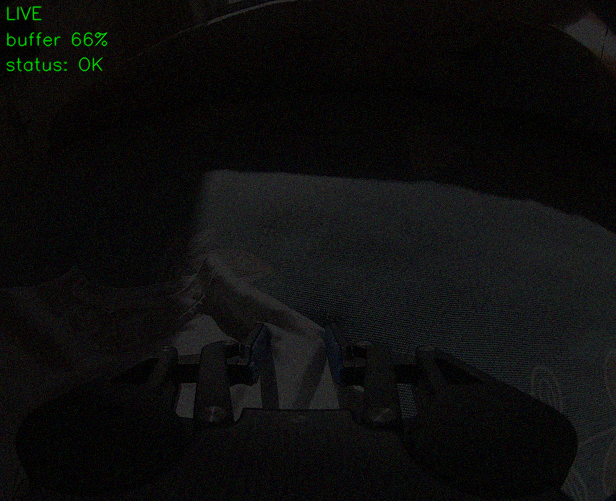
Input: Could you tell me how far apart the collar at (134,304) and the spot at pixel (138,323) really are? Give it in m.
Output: My estimate is 0.020m.
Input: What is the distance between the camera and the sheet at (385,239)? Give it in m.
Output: The sheet at (385,239) sits about 0.201m away.
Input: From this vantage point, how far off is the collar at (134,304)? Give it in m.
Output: The depth is 0.187m.
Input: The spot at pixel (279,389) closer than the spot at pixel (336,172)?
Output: yep
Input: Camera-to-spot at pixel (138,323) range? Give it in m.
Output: Its depth is about 0.174m.
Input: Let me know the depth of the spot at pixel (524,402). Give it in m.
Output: That's 0.050m.
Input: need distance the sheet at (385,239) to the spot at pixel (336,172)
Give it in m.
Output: Close to 0.102m.
